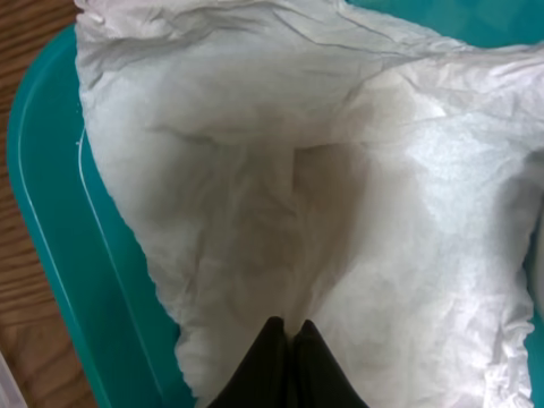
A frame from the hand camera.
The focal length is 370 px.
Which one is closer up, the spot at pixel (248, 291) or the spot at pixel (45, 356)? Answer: The spot at pixel (248, 291)
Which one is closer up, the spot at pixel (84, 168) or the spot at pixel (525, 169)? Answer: The spot at pixel (525, 169)
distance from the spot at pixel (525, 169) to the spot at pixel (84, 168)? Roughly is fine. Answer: 6 in
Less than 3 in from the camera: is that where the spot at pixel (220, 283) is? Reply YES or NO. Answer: NO
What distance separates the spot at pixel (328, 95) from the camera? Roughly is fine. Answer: 5 in
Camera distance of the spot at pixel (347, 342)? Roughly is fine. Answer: 5 in
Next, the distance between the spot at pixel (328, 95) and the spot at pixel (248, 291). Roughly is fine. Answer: 3 in
